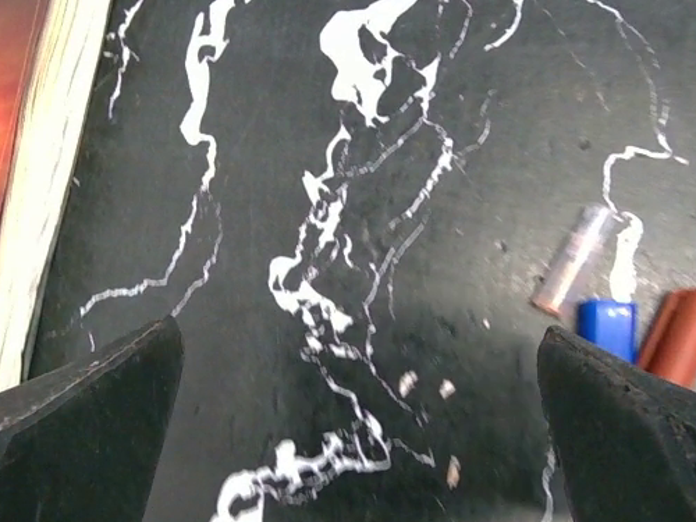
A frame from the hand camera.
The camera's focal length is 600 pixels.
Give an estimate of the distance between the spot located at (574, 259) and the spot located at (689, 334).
roughly 1.4 inches

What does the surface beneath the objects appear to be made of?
The surface appears to be made of marble or a marble-patterned material.

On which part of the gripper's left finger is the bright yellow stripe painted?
There is no yellow stripe; the finger is plain dark.

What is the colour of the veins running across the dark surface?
They are white.

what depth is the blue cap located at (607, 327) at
roughly 6.3 inches

